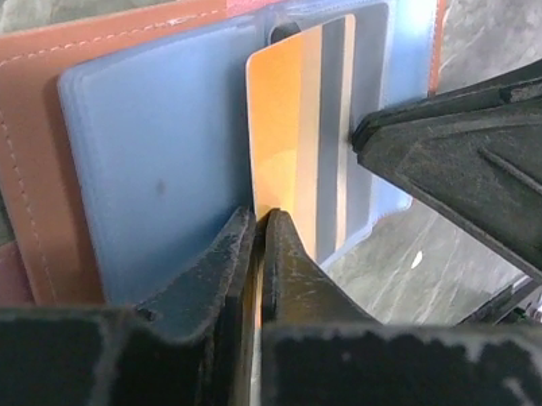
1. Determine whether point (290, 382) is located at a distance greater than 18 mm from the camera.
yes
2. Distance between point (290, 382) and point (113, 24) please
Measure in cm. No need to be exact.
About 9 cm apart.
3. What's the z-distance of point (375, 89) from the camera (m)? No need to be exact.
Roughly 0.17 m.
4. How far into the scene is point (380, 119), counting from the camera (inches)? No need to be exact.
7 in from the camera.
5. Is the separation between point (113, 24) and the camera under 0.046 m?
no
